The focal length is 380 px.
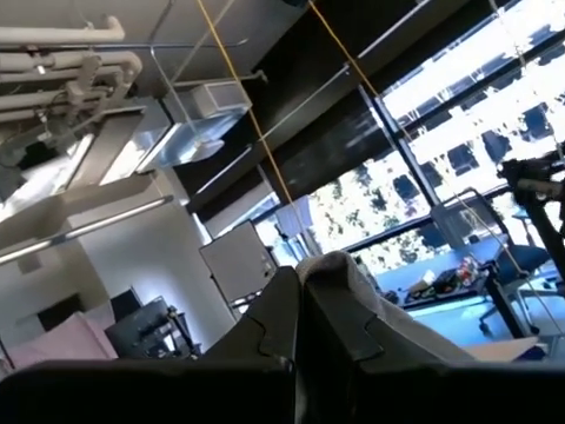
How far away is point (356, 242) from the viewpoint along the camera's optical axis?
3.714 m

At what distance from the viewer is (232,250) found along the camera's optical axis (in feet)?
13.568

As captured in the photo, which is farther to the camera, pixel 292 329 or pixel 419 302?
pixel 419 302

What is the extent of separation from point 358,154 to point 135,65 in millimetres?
2016

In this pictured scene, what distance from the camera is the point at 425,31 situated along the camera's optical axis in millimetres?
2959

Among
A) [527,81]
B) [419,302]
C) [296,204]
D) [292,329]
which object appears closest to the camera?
[292,329]

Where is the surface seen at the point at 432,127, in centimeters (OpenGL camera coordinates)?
(124.3, 69.9, -322.3)

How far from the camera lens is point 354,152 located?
139.44 inches

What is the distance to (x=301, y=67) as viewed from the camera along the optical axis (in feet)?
11.545

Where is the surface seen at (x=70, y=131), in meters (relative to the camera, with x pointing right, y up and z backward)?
(-1.452, 0.550, -2.530)

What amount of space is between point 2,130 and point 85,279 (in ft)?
6.208

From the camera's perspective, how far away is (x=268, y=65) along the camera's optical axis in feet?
12.106

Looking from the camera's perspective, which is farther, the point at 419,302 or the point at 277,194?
the point at 277,194

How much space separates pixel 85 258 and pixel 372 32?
3569 millimetres

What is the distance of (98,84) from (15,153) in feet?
2.402

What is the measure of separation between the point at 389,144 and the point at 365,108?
37.8 centimetres

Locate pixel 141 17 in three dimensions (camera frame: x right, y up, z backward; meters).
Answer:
(-0.903, 1.248, -2.399)

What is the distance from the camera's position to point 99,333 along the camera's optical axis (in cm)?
311.7

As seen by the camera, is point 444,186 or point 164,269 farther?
point 164,269

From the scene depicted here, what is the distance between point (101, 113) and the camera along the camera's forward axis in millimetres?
2622

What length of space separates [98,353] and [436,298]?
8.414ft

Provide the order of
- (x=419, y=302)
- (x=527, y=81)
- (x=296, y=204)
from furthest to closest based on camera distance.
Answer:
(x=296, y=204)
(x=527, y=81)
(x=419, y=302)

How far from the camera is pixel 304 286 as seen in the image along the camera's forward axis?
0.294 ft
